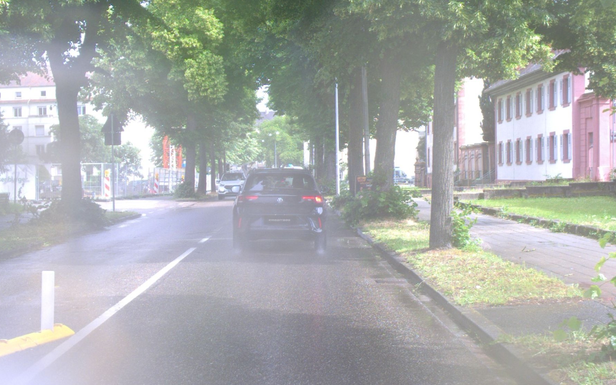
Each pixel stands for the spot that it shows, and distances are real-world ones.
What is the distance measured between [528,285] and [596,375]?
552 centimetres

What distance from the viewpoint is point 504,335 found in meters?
10.3

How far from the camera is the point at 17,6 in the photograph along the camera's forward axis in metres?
19.0

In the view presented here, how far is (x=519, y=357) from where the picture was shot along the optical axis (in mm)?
9200

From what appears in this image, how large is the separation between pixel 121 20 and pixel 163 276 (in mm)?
17864

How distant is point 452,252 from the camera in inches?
727

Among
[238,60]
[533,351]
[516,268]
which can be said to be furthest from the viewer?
[238,60]

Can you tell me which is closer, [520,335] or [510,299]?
[520,335]

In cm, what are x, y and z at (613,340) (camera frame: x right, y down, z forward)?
(235, 113, 911)

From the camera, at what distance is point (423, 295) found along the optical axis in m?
14.3

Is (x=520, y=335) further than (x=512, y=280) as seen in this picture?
No

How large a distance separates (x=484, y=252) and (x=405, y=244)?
2567mm

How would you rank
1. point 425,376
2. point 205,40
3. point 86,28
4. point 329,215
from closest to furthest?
point 425,376
point 329,215
point 86,28
point 205,40

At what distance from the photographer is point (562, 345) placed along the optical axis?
9210 millimetres

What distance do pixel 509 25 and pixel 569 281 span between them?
603cm

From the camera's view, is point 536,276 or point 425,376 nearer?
point 425,376

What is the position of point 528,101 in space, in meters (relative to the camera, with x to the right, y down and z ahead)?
(14.22, -5.80, 76.13)

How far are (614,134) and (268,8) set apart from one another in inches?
869

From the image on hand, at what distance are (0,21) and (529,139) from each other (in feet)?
198

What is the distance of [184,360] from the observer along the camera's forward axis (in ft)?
30.4

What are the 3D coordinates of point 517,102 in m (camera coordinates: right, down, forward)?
(14.10, -6.03, 79.51)

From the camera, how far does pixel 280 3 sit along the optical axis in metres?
38.6

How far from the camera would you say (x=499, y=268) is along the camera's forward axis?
15743 millimetres
